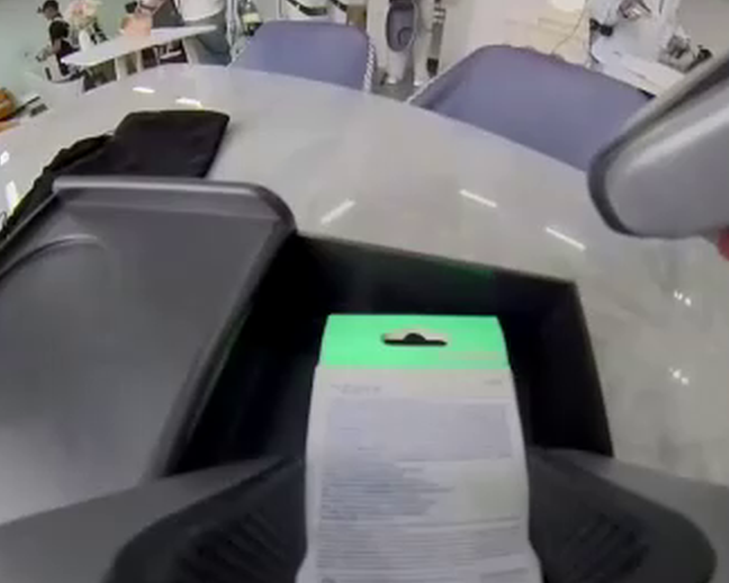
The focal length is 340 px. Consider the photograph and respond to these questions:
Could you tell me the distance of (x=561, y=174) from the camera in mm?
302

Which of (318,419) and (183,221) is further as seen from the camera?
(183,221)

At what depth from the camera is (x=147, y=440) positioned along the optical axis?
0.250ft

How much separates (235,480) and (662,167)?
11.6 cm

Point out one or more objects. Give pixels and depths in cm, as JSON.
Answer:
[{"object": "container", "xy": [572, 363], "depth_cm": 10.5}, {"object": "small package", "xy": [419, 489], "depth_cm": 8.7}]

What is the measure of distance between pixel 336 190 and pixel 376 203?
0.123 ft

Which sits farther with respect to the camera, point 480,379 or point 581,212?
point 581,212

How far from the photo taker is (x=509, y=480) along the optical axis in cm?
8.5

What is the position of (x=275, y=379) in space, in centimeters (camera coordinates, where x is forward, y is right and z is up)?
(13.3, -3.6, -3.5)

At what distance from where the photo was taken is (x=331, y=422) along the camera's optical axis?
0.099 m

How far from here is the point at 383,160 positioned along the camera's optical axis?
30.6 centimetres

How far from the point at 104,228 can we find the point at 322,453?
0.426ft

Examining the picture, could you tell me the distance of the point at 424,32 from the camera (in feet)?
8.830

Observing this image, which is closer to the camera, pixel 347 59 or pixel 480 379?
pixel 480 379

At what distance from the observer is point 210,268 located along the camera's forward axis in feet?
0.375

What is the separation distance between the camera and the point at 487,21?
264.1cm

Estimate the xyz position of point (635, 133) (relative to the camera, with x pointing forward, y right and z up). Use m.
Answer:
(0.063, 0.065, 0.039)

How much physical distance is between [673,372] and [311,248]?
0.213 meters
